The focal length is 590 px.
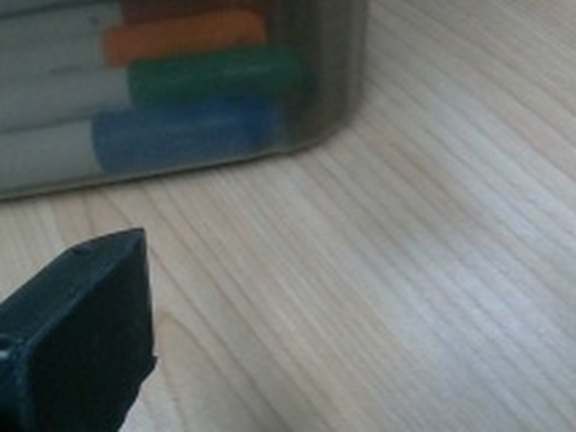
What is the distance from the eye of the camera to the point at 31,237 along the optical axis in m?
0.164

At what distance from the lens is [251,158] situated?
17.1 cm

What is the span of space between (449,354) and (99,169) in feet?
0.343

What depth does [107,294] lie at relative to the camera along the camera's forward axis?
8.2 centimetres

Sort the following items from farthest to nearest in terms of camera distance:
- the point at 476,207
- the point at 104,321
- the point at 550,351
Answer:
1. the point at 476,207
2. the point at 550,351
3. the point at 104,321

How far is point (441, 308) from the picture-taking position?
5.34 inches

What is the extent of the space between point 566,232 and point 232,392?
0.090 m

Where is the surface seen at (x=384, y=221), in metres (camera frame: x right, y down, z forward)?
(0.025, 0.001, 0.152)

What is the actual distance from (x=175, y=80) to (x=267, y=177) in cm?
3.8

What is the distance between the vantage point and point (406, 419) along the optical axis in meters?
0.122

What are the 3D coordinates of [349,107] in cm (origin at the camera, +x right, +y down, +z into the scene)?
(1.9, -3.2, 17.7)

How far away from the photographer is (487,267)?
140 mm

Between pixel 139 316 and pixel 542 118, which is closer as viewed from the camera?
pixel 139 316

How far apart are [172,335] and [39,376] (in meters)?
0.076

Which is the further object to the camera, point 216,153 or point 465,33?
point 465,33

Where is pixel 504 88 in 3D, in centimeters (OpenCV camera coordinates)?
(6.6, -3.9, 17.6)

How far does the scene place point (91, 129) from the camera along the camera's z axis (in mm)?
166

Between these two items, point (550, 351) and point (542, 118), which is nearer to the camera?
point (550, 351)

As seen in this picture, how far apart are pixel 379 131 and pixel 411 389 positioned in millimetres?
77

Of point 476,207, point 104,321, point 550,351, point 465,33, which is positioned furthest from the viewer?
point 465,33

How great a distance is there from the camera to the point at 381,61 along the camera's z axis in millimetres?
190

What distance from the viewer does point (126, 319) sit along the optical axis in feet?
0.285

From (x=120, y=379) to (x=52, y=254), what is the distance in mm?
85
